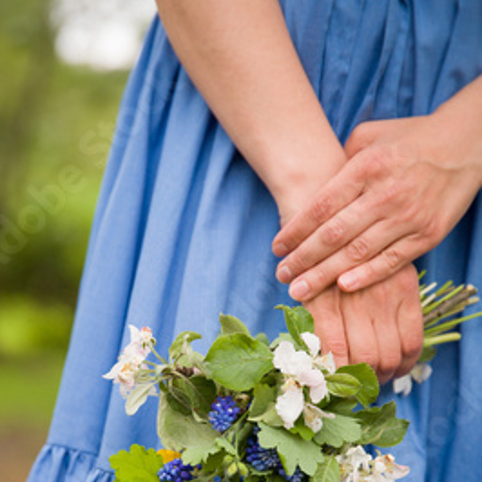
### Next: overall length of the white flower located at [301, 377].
Judging from the image, the white flower located at [301, 377] is about 2.4 inches long.

